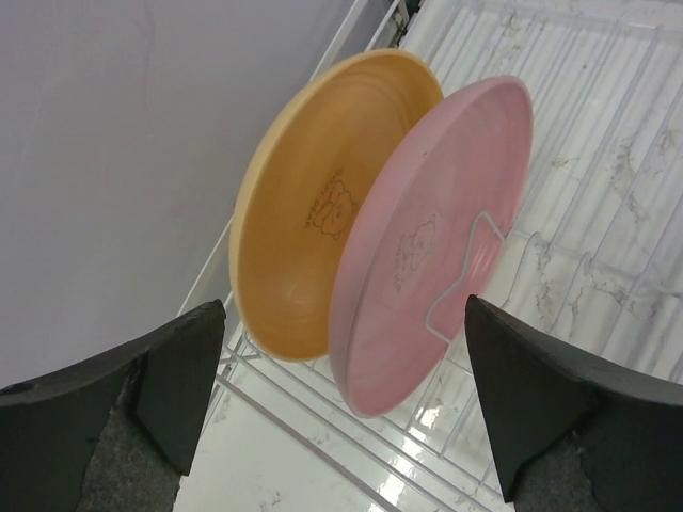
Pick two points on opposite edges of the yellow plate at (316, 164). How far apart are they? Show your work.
Actual size ≈ 16.4 cm
Edge pixels: (252, 336), (382, 50)
Apparent size = √((382 − 252)² + (336 − 50)²) = 314 px
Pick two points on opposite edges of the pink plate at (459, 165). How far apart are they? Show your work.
Actual size ≈ 17.3 cm
Edge pixels: (346, 400), (507, 77)
Apparent size = √((507 − 346)² + (400 − 77)²) = 361 px
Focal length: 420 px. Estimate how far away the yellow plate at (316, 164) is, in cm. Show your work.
Depth = focal length × actual size / apparent size = 420 × 16.4 / 314 = 21.9 cm
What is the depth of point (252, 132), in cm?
36.1
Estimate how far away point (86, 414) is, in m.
0.071
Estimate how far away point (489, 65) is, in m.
0.379
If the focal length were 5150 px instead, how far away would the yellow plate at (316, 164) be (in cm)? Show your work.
Depth = focal length × actual size / apparent size = 5150 × 16.4 / 314 = 269.0 cm
